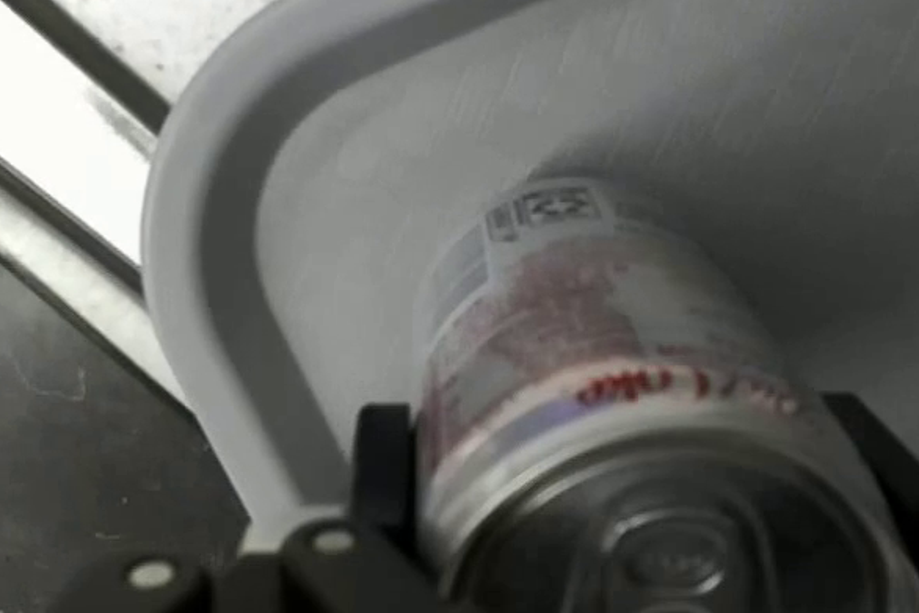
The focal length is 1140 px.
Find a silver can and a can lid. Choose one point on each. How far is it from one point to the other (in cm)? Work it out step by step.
Silver can: pixel (656, 515), depth ~ 13.0 cm
Can lid: pixel (704, 590), depth ~ 13.4 cm
Gap in the image plane ~ 1.1 cm
Depth gap = 13.4 - 13.0 = 0.4 cm
Distance = sqrt(gap in the image plane**2 + depth gap**2) = sqrt(1.1**2 + 0.4**2) = 1.2 cm
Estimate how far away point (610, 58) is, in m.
0.219
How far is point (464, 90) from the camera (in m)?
0.221
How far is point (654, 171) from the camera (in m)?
0.227
